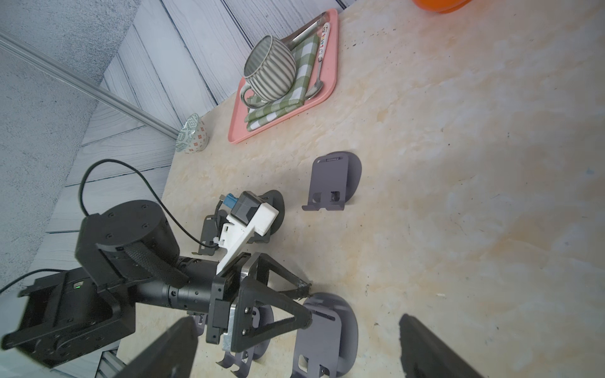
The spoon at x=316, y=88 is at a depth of 38.5 cm.
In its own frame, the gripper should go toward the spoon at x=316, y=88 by 2.9 cm to the right and 8.6 cm up.
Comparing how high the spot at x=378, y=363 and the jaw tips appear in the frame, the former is lower.
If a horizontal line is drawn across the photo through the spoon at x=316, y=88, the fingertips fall below it.
